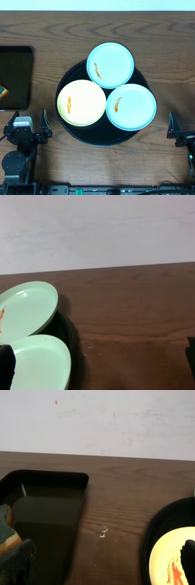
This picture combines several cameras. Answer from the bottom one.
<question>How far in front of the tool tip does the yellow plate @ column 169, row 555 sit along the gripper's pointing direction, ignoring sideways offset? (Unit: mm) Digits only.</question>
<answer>129</answer>
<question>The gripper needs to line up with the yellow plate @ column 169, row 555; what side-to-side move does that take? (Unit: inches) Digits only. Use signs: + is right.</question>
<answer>3.6</answer>
